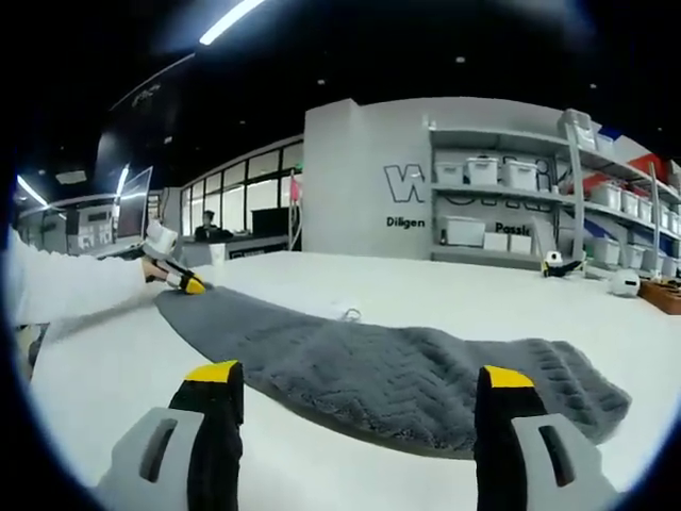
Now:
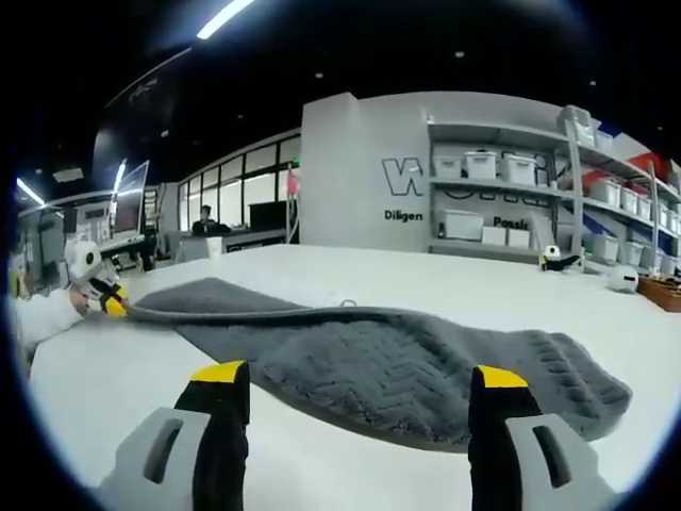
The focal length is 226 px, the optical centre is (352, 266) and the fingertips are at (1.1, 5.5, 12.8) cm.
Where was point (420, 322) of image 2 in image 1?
[423, 332]
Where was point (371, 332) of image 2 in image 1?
[375, 342]
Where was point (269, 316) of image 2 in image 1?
[274, 325]
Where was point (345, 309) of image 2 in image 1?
[349, 318]
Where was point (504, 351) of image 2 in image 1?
[506, 360]
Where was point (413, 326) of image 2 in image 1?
[416, 336]
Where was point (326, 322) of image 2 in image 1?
[331, 331]
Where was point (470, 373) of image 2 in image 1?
[474, 377]
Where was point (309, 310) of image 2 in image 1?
[314, 319]
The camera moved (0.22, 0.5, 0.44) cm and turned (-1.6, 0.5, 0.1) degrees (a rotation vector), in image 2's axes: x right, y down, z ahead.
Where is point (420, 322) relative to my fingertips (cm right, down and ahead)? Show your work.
In image 1: (423, 332)
Lens distortion: small
Corrected for the turn = (423, 332) rotated by (1.6, -0.5, -0.1) degrees = (420, 325)
Disparity in y = 325 - 322 = 3 px, too small to triangulate
Depth ≈ 24.6 cm
Right of the camera ≈ 7.8 cm
Down from the camera ≈ 6.4 cm
Offset = (right, down, depth) - fingertips = (7.8, 6.4, 24.6) - (1.1, 5.5, 12.8) = (6.7, 0.9, 11.8) cm
Is that point where the fingertips would close? no
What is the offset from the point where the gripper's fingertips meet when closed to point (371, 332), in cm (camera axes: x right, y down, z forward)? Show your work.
In image 1: (375, 342)
Lens distortion: small
Corrected for the turn = (375, 342) rotated by (1.6, -0.5, -0.1) degrees = (373, 335)
Disparity in y = 335 - 332 = 3 px, too small to triangulate
Depth ≈ 25.6 cm
Right of the camera ≈ 2.2 cm
Down from the camera ≈ 7.7 cm
Offset = (right, down, depth) - fingertips = (2.2, 7.7, 25.6) - (1.1, 5.5, 12.8) = (1.1, 2.2, 12.8) cm
Is that point where the fingertips would close? no
